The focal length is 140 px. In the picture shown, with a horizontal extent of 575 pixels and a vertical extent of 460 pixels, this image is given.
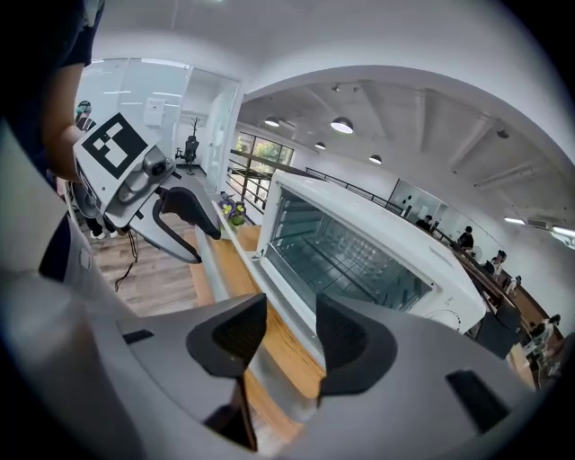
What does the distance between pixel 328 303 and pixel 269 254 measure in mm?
316

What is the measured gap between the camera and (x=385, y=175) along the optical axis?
4428mm

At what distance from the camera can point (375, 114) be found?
2.70 metres

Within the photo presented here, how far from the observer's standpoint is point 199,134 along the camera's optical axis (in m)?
3.25

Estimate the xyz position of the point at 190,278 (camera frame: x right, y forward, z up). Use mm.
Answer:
(-874, 972, -427)

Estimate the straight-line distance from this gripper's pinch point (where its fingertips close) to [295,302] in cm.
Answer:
22.7

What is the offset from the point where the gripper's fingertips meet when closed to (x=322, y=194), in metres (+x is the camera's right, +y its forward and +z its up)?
(0.056, 0.106, 0.108)

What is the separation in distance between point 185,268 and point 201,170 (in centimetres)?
399.2

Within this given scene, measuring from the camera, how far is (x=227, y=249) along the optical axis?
0.41m

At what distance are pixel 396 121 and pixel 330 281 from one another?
4689mm

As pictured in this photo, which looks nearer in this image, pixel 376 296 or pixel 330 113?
pixel 376 296

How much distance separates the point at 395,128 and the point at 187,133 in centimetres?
631.6

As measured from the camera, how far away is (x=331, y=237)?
1.587 ft

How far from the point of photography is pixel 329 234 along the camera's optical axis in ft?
1.61

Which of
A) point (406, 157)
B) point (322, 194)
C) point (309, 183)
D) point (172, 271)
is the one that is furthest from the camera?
point (406, 157)

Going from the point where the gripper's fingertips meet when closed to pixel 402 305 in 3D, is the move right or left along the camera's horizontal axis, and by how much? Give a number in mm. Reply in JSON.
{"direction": "right", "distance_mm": 179}

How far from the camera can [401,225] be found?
0.22 m

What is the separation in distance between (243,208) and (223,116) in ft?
9.93

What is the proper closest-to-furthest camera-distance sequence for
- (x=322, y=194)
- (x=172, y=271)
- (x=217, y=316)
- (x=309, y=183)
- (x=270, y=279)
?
(x=217, y=316)
(x=322, y=194)
(x=309, y=183)
(x=270, y=279)
(x=172, y=271)

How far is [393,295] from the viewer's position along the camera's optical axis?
0.808ft

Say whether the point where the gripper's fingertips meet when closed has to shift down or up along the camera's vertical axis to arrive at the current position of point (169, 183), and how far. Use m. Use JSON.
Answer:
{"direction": "up", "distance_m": 0.109}

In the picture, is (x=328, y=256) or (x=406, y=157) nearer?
(x=328, y=256)

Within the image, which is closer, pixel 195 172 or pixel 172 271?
pixel 172 271

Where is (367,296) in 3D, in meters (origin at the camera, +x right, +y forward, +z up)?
(0.234, 0.360, -0.207)

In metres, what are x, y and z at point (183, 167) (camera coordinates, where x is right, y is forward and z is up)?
(-3.520, 3.529, 1.994)

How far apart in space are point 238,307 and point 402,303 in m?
0.23

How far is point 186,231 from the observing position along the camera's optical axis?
1.43 metres
